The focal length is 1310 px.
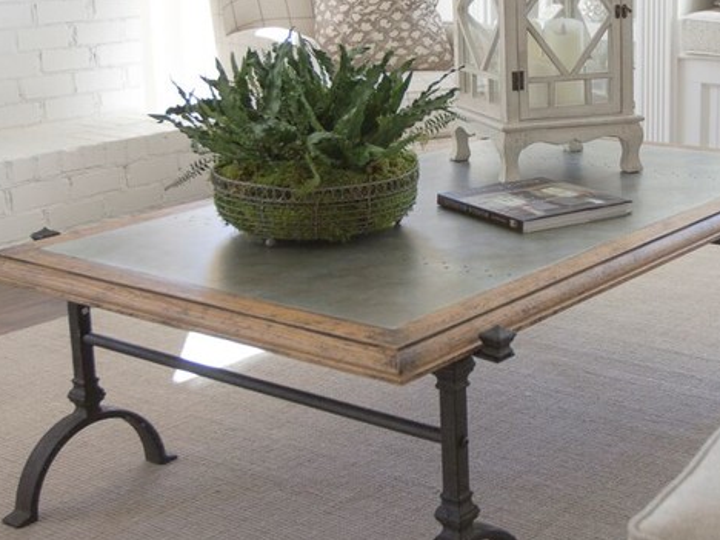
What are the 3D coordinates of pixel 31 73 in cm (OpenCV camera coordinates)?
(-100, -61, 413)

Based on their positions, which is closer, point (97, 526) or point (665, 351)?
point (97, 526)

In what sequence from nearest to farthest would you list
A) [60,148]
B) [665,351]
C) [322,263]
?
[322,263] < [665,351] < [60,148]

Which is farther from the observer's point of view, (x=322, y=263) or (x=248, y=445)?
(x=248, y=445)

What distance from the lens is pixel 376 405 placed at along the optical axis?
2.58 m

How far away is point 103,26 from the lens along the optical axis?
14.1 feet

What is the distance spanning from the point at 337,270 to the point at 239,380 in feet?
0.74

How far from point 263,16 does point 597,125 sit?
2.05m

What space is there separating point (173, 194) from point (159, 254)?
2.22 metres

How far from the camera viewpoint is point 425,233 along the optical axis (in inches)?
81.0

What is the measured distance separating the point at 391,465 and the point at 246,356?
2.15ft

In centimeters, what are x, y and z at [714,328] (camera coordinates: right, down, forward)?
(81, 14, 294)

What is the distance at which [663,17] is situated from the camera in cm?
451

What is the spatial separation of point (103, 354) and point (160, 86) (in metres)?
1.98

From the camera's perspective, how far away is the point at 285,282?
1.83 meters

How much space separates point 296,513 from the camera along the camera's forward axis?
7.16 feet

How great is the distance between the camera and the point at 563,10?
7.58 ft

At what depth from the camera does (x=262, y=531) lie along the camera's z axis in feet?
6.98

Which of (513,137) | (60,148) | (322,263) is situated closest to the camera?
(322,263)

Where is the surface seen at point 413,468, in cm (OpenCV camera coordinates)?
(9, 35, 232)

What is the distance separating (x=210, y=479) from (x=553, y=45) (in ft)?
3.17

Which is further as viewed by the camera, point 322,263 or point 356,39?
point 356,39

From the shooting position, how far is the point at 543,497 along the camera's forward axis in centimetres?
217
